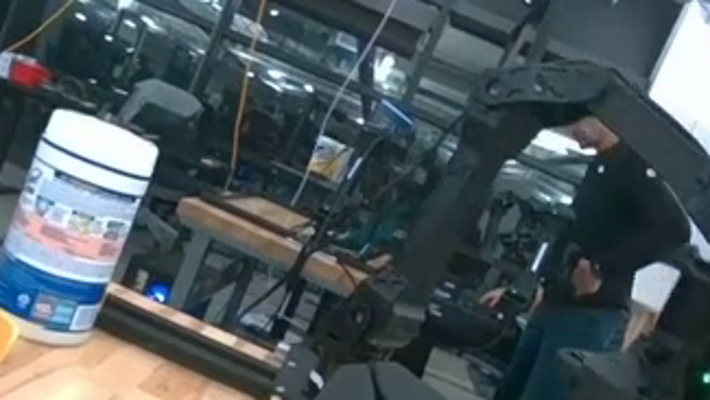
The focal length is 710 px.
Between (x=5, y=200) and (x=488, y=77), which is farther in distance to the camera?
(x=5, y=200)

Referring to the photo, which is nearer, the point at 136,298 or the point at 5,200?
the point at 136,298

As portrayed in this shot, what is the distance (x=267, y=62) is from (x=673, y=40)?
270.6cm

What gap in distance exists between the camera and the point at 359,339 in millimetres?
751

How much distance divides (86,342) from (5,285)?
9.8 cm

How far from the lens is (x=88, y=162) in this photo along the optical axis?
64.3 cm

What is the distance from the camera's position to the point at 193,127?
4.734m

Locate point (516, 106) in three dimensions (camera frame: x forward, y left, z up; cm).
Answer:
(69.8, -15.3, 8.9)

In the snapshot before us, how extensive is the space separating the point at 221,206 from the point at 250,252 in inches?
10.19

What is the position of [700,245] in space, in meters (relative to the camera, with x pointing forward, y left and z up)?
(0.588, -0.278, -0.038)

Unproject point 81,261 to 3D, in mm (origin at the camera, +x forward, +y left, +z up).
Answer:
(656, 260, -58)

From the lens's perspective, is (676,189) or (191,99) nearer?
(676,189)

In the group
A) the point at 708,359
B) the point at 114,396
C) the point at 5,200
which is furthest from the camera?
the point at 5,200

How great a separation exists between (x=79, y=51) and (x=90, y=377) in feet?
15.235

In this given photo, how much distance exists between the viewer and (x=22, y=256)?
2.119 feet

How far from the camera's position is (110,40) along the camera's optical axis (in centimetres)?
482.7

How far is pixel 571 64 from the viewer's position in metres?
0.683

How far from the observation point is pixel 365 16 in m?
4.976

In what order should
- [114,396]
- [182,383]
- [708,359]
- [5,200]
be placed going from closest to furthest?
[708,359]
[114,396]
[182,383]
[5,200]

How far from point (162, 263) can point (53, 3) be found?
2867 millimetres

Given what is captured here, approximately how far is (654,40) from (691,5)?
32.9cm

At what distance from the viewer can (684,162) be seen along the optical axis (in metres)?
0.596

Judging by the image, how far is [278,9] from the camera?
492.9 centimetres
